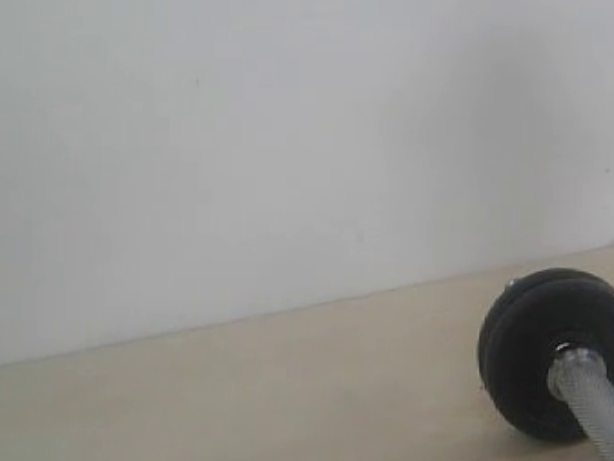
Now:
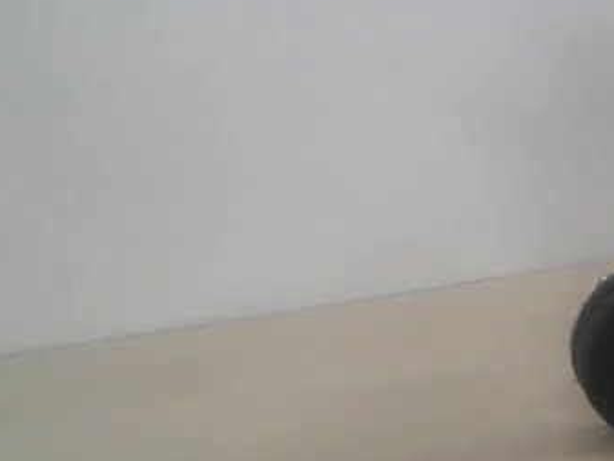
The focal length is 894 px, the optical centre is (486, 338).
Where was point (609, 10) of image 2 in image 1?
[507, 19]
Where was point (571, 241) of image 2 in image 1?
[477, 246]
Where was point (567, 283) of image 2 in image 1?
[475, 287]
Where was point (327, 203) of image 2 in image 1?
[228, 211]
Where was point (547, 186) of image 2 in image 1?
[452, 192]
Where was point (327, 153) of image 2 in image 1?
[227, 161]
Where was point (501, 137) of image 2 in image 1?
[405, 144]
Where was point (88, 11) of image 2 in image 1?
out of view
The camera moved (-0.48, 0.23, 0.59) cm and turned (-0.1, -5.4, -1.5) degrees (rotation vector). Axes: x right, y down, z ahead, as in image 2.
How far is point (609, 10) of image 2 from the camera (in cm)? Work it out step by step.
Same point in image 1: (507, 19)
Lens distortion: small
Without the rotation = (507, 19) rotated by (0.1, 5.4, 1.5) degrees = (600, 17)
Shift in x = 600 - 609 = -9 px, too small to triangulate
Estimated depth ~ 63.2 cm
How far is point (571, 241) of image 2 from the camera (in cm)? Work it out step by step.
Same point in image 1: (477, 246)
Lens distortion: small
Without the rotation = (477, 246) rotated by (0.1, 5.4, 1.5) degrees = (564, 245)
Shift in x = 564 - 571 = -7 px, too small to triangulate
Estimated depth ~ 72.2 cm
